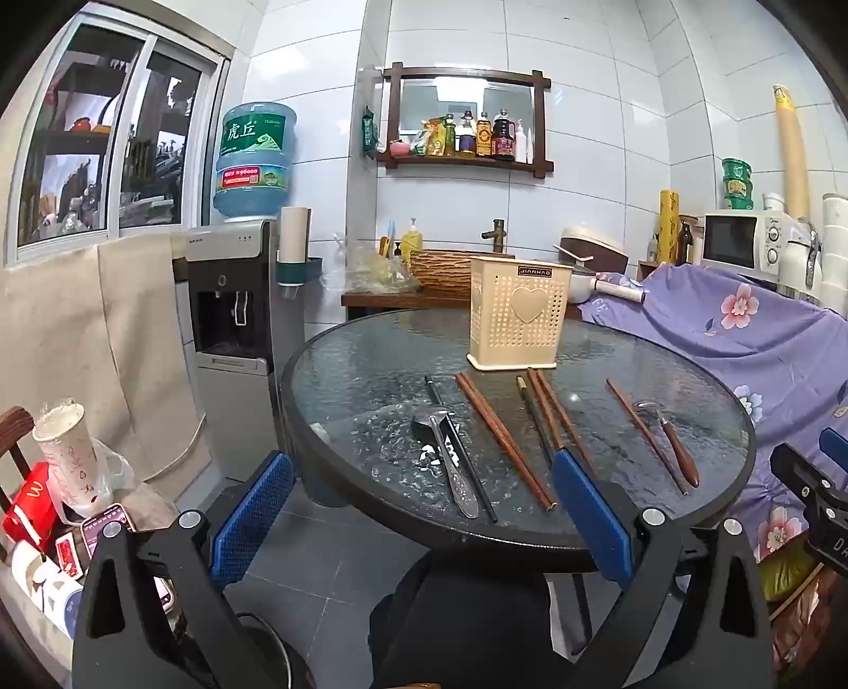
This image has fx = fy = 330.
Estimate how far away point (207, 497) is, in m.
0.952
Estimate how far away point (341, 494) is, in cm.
24.4
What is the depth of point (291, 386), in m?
0.388
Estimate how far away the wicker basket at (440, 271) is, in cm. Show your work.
True size ≈ 13.5 cm
Edge pixels: (449, 291), (451, 250)
Apparent size = √((451 - 449)² + (291 - 250)²) = 41 px
Depth = focal length × true size / apparent size = 330 × 13.5 / 41 = 108.7 cm
